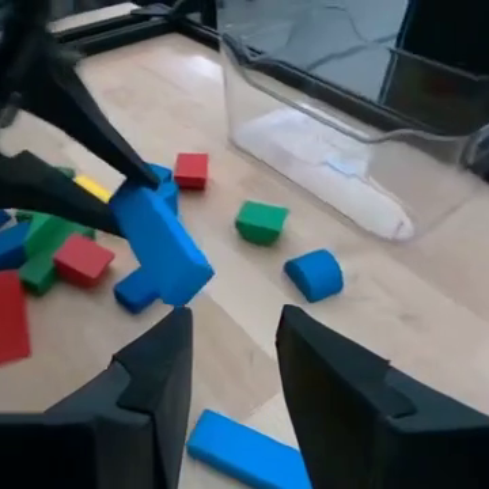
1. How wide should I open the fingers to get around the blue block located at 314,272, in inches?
1.3 in
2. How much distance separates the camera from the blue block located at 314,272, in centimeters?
32.4 cm
